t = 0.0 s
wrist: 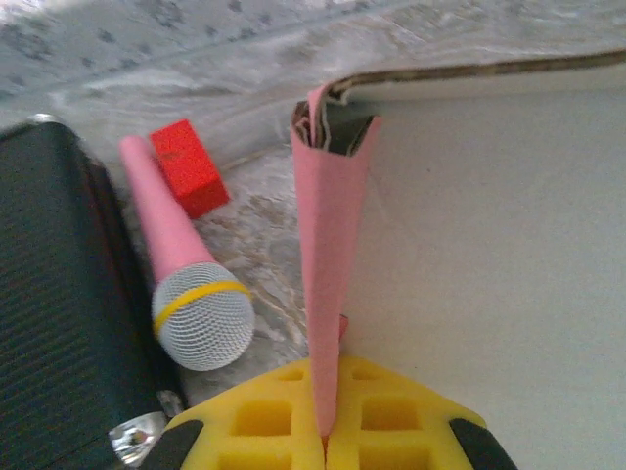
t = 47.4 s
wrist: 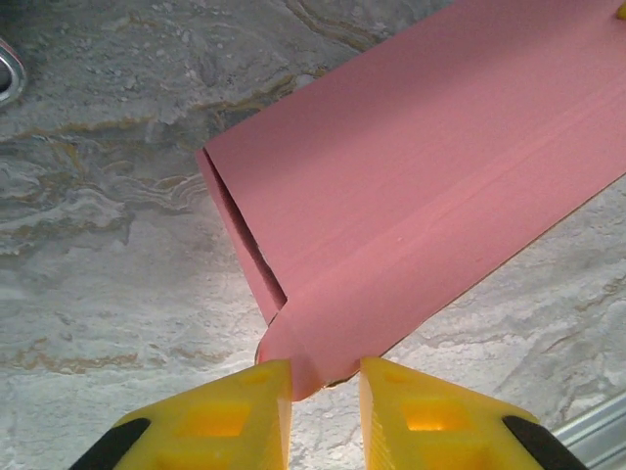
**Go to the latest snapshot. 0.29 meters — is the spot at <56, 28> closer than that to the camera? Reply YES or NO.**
YES

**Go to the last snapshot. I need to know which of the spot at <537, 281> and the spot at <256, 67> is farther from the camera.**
The spot at <537, 281>

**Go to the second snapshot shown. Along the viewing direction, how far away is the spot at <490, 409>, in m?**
About 0.065 meters

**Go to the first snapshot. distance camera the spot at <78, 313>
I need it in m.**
About 0.168 meters

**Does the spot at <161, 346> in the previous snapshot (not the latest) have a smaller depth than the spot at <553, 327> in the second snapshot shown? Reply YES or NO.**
YES

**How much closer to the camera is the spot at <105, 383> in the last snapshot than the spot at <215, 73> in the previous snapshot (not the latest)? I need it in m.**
0.104 meters

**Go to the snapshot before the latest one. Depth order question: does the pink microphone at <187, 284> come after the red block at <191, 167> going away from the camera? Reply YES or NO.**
NO

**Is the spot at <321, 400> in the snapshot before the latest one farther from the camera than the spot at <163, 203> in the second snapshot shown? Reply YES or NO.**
NO

